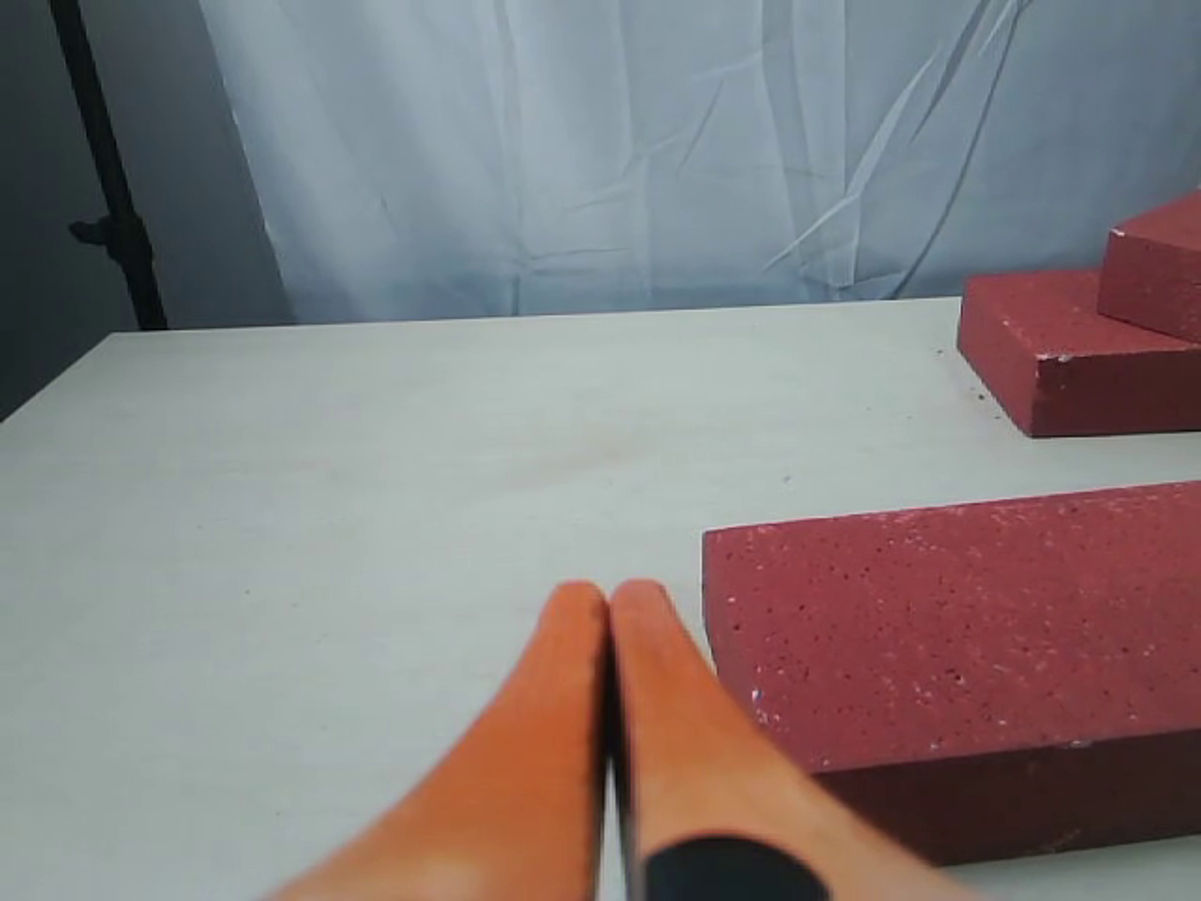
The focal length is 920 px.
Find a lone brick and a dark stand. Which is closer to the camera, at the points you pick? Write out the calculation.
Lone brick: pixel (978, 637), depth: about 30.6 cm
Dark stand: pixel (128, 235), depth: about 73.5 cm
Compare the depths: 30.6 < 73.5
Closer to the camera: lone brick
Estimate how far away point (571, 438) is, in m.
0.550
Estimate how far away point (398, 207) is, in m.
0.725
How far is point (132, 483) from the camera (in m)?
0.530
